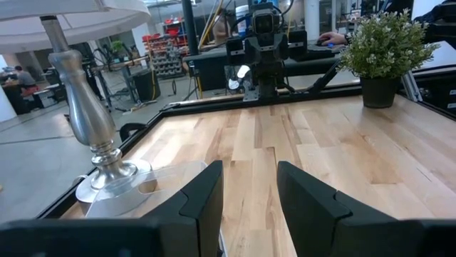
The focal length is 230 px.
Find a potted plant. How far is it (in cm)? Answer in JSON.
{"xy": [387, 51], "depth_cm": 50.6}
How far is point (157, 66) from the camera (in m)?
4.364
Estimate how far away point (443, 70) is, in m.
0.645
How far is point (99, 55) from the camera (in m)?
4.010
